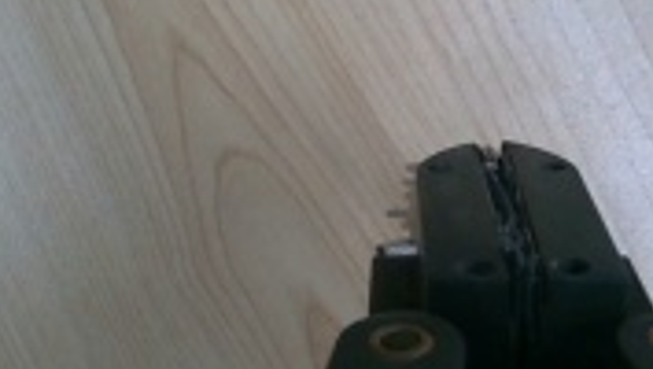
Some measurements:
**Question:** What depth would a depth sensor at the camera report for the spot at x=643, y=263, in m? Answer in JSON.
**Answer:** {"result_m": 0.189}

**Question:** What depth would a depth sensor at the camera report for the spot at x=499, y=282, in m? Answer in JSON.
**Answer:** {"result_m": 0.081}

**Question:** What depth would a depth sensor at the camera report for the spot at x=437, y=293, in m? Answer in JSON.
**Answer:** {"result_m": 0.082}

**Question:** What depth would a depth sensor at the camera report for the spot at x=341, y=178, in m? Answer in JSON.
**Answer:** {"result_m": 0.197}

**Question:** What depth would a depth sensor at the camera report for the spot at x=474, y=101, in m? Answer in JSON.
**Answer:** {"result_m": 0.193}

